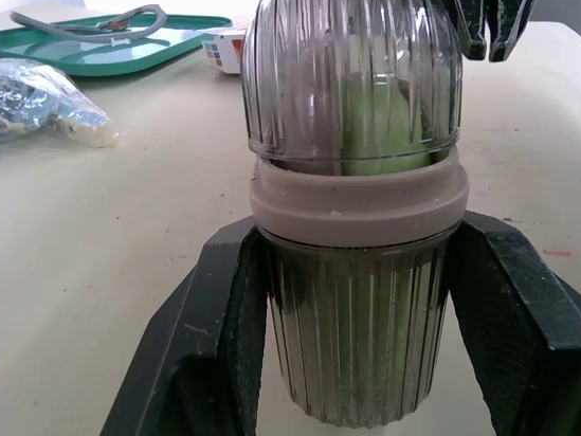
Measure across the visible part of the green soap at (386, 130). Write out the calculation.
Real span ≈ 1.5 cm
Opposite edges: (386, 80), (386, 173)
Span in pixels = 173 − 80 = 93 px
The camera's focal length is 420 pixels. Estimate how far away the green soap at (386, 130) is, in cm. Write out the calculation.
Depth = focal length × real span / span in pixels = 420 × 1.5 / 93 = 6.8 cm
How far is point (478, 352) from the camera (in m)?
0.07
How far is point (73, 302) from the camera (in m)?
0.15
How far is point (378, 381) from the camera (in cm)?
8.6
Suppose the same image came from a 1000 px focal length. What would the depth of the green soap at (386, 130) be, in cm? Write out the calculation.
Depth = focal length × real span / span in pixels = 1000 × 1.5 / 93 = 16.1 cm
